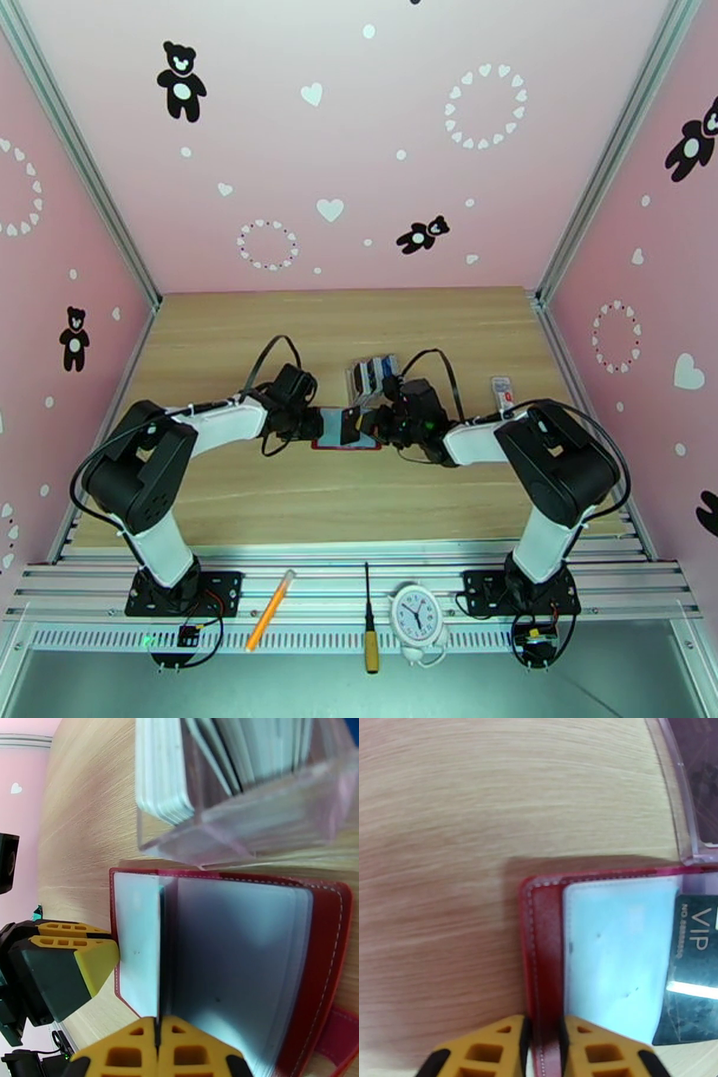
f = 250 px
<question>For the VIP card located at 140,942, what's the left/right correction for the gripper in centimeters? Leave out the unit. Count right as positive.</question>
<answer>-1.1</answer>
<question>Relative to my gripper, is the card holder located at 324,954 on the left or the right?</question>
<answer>right</answer>
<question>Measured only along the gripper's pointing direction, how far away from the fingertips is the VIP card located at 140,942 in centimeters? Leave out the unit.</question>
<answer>6.6</answer>
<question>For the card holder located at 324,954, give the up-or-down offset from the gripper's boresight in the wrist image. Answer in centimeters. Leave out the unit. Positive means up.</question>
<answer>4.0</answer>
